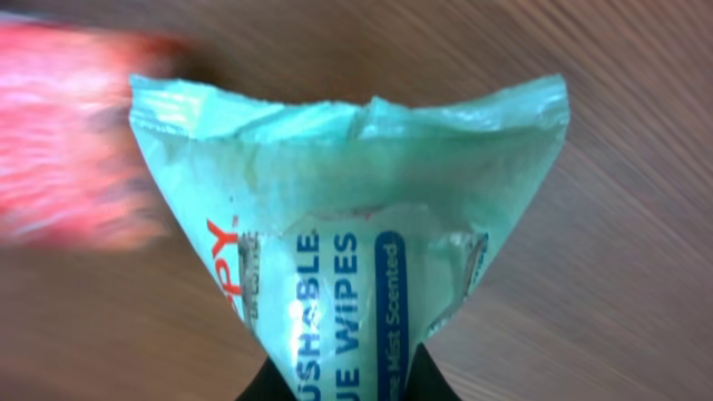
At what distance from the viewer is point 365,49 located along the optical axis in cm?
10.3

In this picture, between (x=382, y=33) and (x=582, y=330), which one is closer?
(x=382, y=33)

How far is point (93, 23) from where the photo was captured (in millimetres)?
95

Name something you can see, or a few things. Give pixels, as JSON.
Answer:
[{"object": "teal wipes packet", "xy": [347, 212]}]

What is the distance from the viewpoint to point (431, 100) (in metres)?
0.111

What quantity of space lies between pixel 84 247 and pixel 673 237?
0.738 feet

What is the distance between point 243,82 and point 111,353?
0.131 metres

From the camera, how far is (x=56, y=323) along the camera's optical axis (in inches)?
5.57

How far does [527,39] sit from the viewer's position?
0.345ft

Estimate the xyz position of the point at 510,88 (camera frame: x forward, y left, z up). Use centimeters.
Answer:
(11.2, -4.9, 3.4)

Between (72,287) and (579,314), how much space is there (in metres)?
0.210

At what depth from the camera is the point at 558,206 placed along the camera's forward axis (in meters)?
0.134

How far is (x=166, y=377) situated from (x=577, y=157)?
0.191 m

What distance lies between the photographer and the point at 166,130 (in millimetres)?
106

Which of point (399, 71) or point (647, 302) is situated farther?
point (647, 302)

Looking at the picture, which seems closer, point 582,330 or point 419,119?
point 419,119

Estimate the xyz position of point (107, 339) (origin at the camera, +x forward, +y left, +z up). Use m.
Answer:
(0.148, 0.101, -0.058)

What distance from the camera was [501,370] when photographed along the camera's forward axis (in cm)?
17.7
